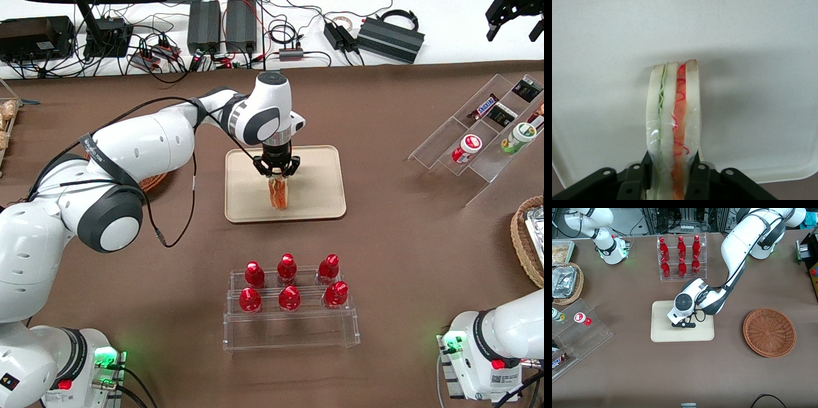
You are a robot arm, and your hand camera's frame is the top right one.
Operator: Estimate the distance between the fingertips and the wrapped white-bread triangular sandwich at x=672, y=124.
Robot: 5.2 centimetres.
